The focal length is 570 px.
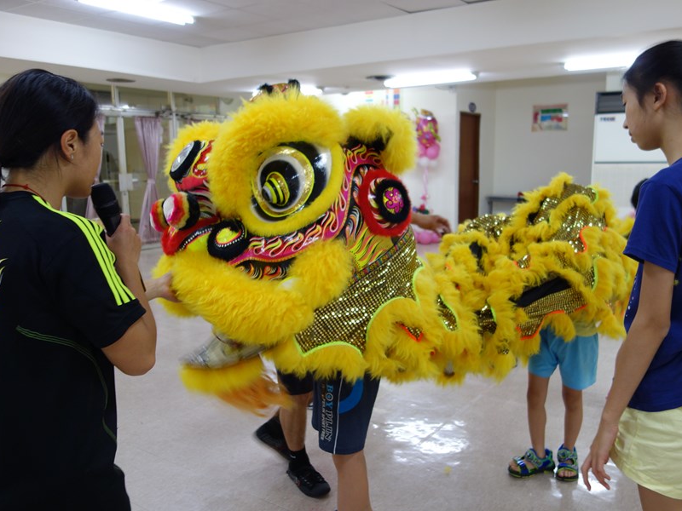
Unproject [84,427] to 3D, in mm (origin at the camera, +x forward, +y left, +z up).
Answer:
(1081, 484, -326)

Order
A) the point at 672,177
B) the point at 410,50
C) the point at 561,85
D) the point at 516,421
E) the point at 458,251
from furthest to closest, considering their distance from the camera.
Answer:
the point at 561,85, the point at 410,50, the point at 516,421, the point at 458,251, the point at 672,177

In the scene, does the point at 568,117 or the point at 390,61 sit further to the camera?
the point at 568,117

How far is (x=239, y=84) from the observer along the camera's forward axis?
8190 millimetres

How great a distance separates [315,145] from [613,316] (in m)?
1.23

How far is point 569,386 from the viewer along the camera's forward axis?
2.14m

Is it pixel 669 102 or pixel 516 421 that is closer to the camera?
pixel 669 102

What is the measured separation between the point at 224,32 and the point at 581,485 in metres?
6.35

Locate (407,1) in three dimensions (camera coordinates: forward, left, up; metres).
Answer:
(5.55, -0.64, 2.48)

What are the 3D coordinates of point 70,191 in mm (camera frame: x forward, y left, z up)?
(1133, 535, 127)

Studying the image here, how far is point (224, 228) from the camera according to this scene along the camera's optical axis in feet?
5.04

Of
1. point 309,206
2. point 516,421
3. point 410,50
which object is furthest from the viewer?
point 410,50

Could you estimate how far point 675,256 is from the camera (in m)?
1.10

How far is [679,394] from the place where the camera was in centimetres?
116

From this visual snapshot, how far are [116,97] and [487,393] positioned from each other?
764 centimetres

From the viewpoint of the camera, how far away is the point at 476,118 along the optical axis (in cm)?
1057

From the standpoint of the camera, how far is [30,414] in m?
1.02

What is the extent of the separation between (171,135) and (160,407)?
23.8ft

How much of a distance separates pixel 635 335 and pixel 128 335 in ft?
3.26

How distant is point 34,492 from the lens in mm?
1036

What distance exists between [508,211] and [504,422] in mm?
8822

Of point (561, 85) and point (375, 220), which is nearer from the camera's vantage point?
point (375, 220)

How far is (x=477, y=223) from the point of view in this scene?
7.52 ft
